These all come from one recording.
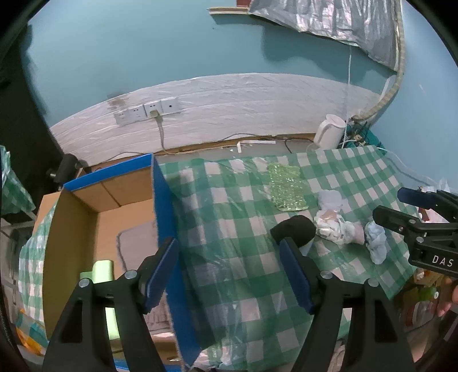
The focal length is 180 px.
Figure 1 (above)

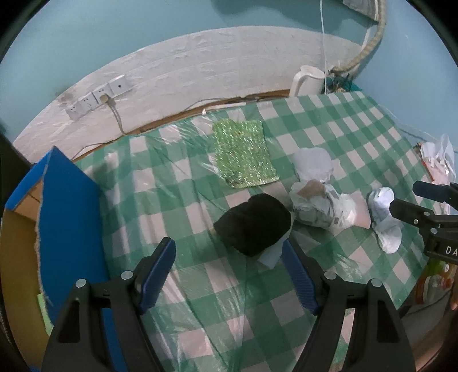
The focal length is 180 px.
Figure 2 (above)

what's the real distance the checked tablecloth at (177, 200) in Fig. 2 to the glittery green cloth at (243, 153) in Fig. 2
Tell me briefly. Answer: That's roughly 4 inches.
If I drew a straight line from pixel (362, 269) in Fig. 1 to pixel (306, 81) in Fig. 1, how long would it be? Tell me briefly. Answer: 34 inches
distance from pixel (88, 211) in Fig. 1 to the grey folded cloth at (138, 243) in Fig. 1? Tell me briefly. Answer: 7 inches
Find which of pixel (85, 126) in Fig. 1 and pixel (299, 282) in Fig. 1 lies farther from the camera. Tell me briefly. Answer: Pixel (85, 126) in Fig. 1, by depth.
